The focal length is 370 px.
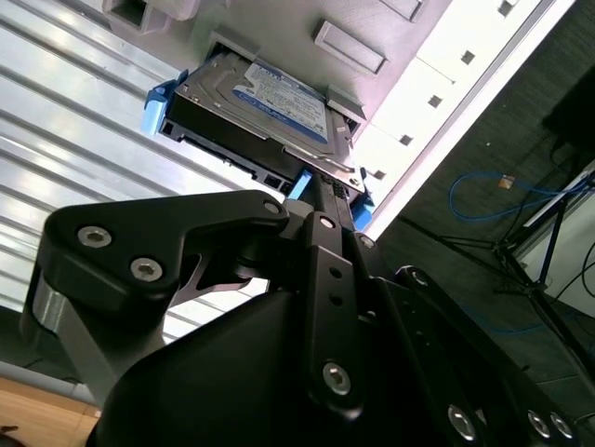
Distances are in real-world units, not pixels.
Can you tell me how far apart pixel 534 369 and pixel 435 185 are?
1138mm

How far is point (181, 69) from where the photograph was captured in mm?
296

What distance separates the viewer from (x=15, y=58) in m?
0.298

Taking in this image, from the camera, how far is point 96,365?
68 millimetres

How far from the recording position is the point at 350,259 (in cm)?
11.7

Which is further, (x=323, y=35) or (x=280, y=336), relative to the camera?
(x=323, y=35)

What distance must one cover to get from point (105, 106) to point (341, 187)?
0.250m

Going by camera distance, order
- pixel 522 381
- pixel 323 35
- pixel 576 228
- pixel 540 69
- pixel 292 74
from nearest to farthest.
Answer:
pixel 522 381
pixel 323 35
pixel 292 74
pixel 540 69
pixel 576 228

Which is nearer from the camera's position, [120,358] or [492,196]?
[120,358]

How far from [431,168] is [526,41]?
120mm

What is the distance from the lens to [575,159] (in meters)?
1.179

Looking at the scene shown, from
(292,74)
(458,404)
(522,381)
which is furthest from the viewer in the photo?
(292,74)

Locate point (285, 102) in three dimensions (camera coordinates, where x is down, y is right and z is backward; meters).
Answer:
(-0.072, -0.007, -0.223)

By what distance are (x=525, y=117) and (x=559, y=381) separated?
1.372 m

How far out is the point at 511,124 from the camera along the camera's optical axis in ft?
3.703

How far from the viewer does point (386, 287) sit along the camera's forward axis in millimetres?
97

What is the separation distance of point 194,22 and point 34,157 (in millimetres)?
205

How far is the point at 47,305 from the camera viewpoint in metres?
0.075

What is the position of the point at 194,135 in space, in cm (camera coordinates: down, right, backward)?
(-4.0, -4.7, -17.0)

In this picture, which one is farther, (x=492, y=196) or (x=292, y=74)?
(x=492, y=196)

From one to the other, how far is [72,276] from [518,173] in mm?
1402

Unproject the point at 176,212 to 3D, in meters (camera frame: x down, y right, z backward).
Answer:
(-0.002, -0.030, -0.093)

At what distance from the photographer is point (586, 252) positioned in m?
1.225
